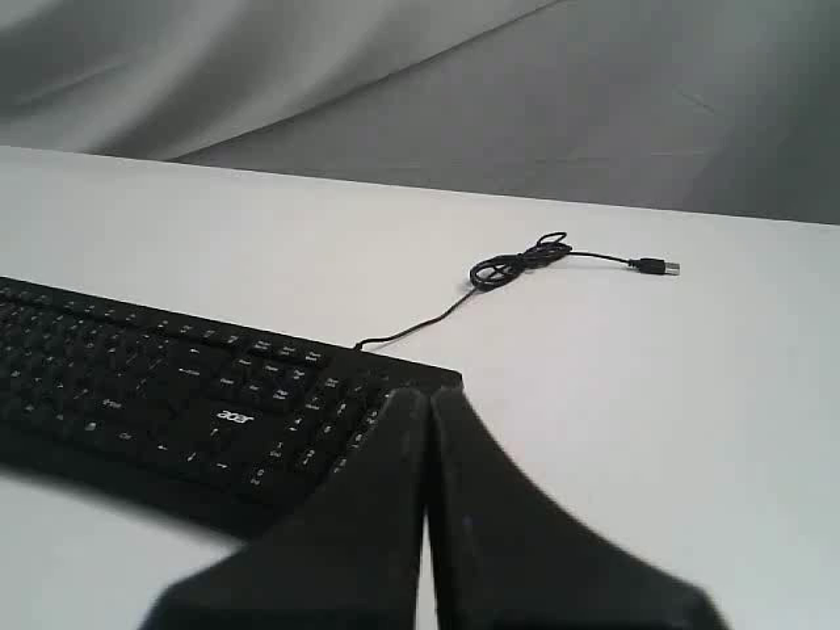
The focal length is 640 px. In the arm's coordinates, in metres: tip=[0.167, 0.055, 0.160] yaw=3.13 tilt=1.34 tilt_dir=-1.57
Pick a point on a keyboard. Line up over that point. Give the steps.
Keyboard: at (197, 394)
Going straight down, the gripper lands: below the image
Gap right in the image ≈ -0.139 m
Gap up in the image ≈ 0.209 m
Image right, in the arm's axes = (cos(yaw), sin(yaw)) = (cos(3.13), sin(3.13)) = (-1.000, 0.012)
Image up, in the arm's axes = (-sin(yaw), cos(yaw)) = (-0.012, -1.000)
Move = gap right * image right + gap up * image up = -0.139 * (-1.000, 0.012) + 0.209 * (-0.012, -1.000) = (0.136, -0.211) m
Goal = tip + move = (0.167, 0.055) + (0.136, -0.211) = (0.303, -0.156) m
Distance to move = sqrt(0.136^2 + (-0.211)^2) = 0.251 m
Lined up already (within 0.02 m)? 0.251 >= 0.02, so no
